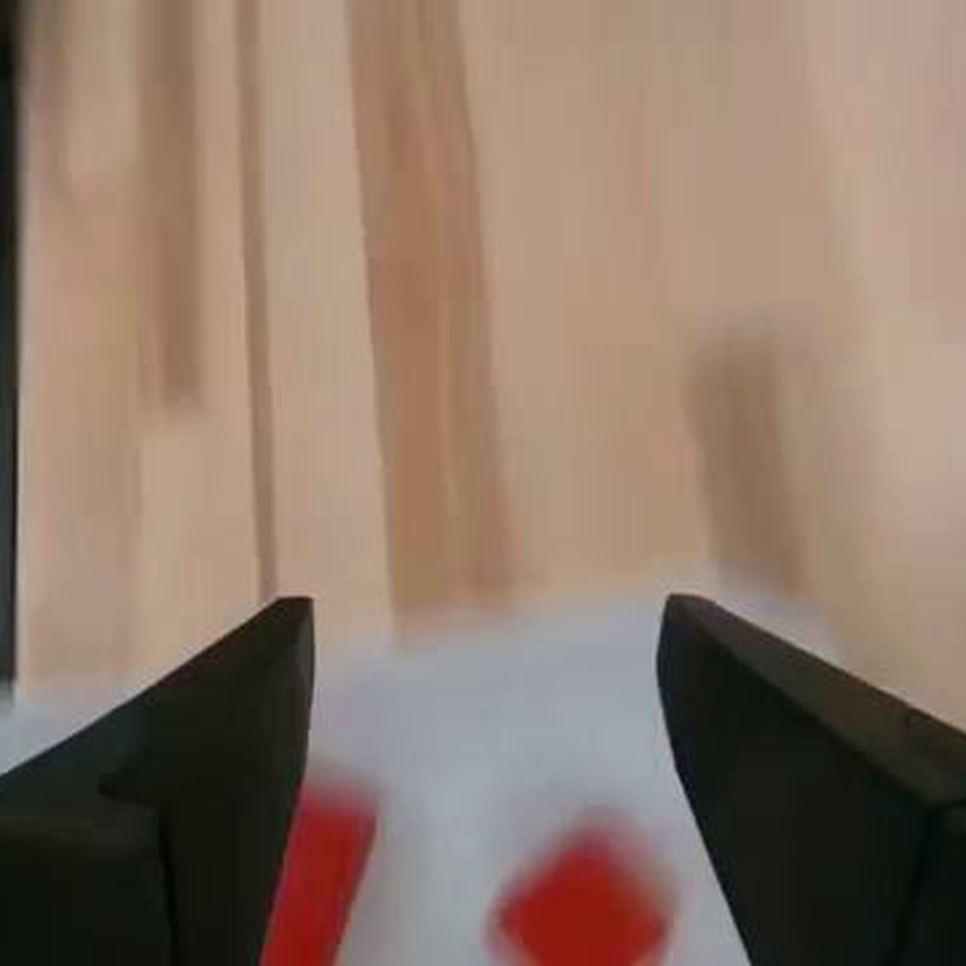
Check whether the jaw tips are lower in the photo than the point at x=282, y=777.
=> no
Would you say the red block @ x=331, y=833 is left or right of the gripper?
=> left
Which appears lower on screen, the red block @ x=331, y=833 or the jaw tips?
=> the red block @ x=331, y=833
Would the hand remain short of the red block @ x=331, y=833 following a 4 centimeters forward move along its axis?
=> yes
